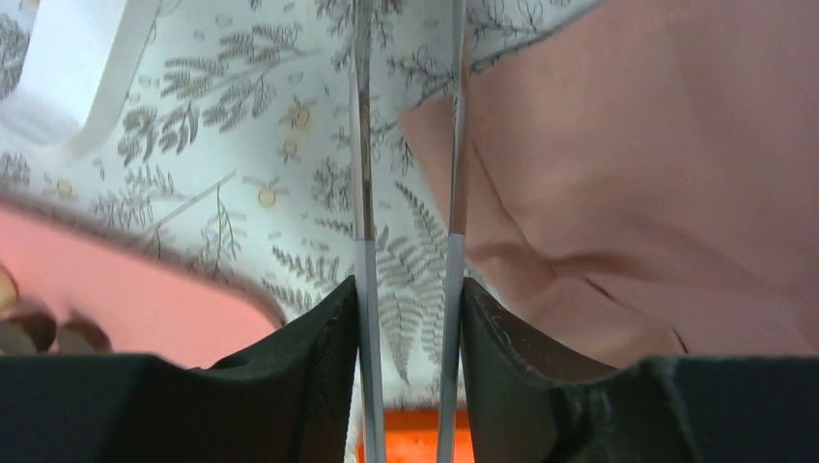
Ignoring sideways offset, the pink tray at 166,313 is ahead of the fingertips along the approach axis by 0.030 m.
